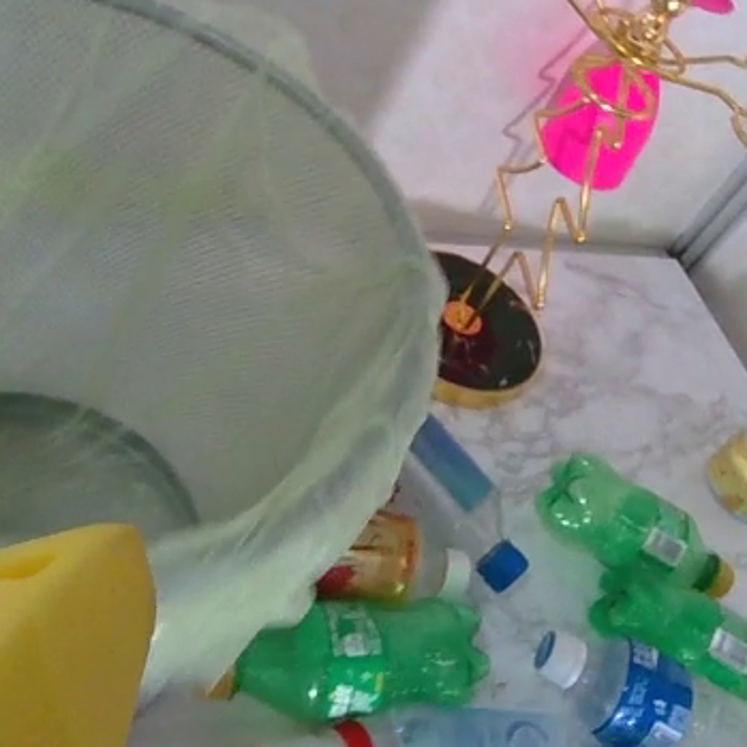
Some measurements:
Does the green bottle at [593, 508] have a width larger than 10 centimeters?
No

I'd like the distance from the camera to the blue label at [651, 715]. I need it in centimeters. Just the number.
49.0

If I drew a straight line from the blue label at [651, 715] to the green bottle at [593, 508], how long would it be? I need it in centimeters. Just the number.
14.0

